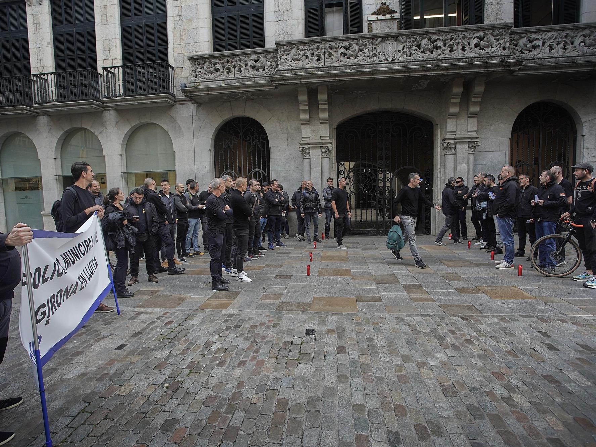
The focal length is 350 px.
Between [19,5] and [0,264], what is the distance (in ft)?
61.2

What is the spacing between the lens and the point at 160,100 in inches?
523

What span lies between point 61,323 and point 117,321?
208cm

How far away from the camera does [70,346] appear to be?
415 centimetres

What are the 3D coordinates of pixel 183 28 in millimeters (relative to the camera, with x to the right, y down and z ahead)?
(-4438, -7589, 13696)

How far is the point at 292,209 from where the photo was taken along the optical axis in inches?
506

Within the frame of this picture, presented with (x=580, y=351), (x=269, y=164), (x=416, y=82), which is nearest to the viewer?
(x=580, y=351)

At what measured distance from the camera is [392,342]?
4058 millimetres

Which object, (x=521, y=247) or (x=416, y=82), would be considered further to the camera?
(x=416, y=82)

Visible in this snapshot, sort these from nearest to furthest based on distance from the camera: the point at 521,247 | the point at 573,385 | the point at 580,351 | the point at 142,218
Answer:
the point at 573,385, the point at 580,351, the point at 142,218, the point at 521,247

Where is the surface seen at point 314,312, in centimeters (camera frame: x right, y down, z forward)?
(23, 128, 511)

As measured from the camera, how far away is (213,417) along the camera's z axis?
2.81 metres

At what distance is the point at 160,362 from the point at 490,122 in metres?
13.1

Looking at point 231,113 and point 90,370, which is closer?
point 90,370

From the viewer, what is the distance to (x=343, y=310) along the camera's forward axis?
5.16m

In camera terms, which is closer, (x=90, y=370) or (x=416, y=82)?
(x=90, y=370)

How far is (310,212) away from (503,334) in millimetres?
7828

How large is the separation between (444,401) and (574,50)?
44.0 ft

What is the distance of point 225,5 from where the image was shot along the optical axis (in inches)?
545

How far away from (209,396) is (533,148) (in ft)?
47.6

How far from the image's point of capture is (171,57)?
1382 centimetres

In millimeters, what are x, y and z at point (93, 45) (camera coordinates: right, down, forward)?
(-8553, -7453, 14744)

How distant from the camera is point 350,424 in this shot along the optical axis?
2.70m
